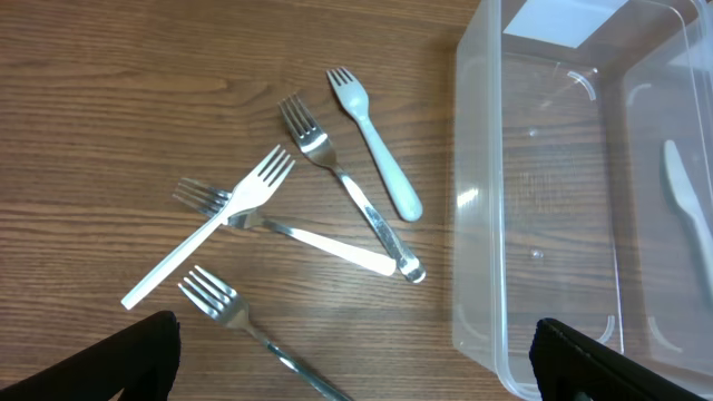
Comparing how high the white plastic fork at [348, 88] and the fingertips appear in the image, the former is higher.
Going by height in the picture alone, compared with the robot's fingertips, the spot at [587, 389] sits lower.
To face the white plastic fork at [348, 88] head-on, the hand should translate 0.9 cm to the left and 2.0 cm up.
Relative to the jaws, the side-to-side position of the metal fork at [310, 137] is 4.1 cm to the left.
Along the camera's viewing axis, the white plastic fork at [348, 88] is 32.8 cm out.
